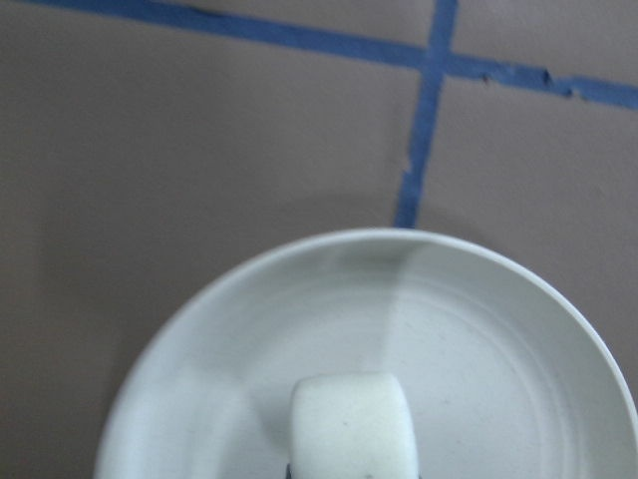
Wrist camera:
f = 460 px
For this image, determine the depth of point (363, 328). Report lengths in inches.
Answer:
That's 7.5in.
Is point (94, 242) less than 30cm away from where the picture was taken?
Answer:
yes
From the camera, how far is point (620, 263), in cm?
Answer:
Its depth is about 19.7cm.
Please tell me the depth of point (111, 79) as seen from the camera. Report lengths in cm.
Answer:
Close to 18.8cm.
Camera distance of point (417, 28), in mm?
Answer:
That's 191mm.
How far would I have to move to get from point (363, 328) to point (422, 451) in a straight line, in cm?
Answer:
Best guess: 5.7cm.
